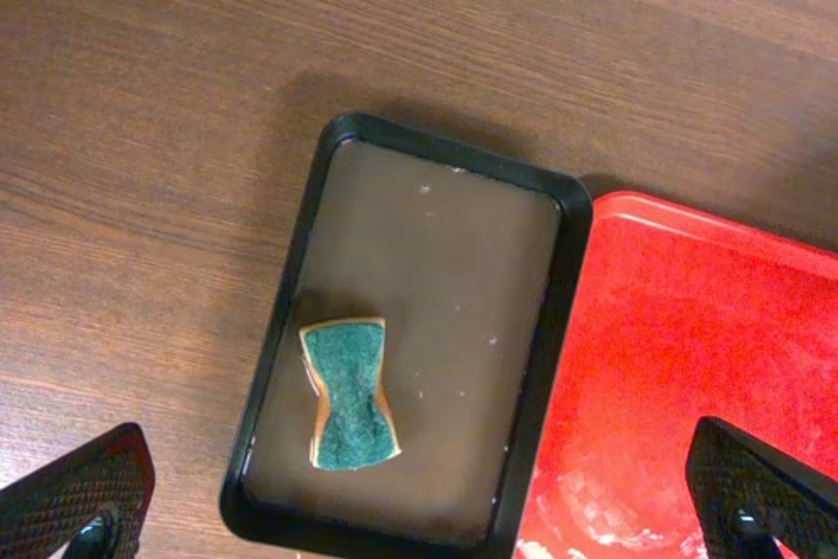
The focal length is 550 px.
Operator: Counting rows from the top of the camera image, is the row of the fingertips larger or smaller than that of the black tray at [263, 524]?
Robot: smaller
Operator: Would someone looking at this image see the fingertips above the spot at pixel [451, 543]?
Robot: yes
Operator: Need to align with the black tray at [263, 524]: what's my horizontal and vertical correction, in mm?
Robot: left by 100 mm / down by 228 mm
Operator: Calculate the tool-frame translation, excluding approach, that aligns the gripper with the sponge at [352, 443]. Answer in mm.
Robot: left by 44 mm / down by 185 mm
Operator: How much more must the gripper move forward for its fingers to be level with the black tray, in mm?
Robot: approx. 160 mm
